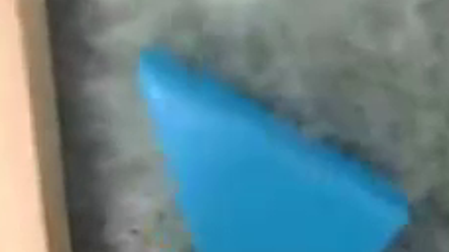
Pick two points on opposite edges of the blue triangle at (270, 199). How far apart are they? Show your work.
Actual size: about 2.2 cm
Endpoints: (188, 228), (365, 166)
Apparent size = sqrt((365 - 188)^2 + (228 - 166)^2) = 188 px
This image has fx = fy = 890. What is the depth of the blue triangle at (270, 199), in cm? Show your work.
Depth = focal length * actual size / apparent size = 890 * 2.2 / 188 = 10.4 cm
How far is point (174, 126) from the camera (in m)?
0.100
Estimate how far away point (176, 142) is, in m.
0.100
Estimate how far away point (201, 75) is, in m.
0.103
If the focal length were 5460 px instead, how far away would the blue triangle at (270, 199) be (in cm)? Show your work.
Depth = focal length * actual size / apparent size = 5460 * 2.2 / 188 = 63.9 cm
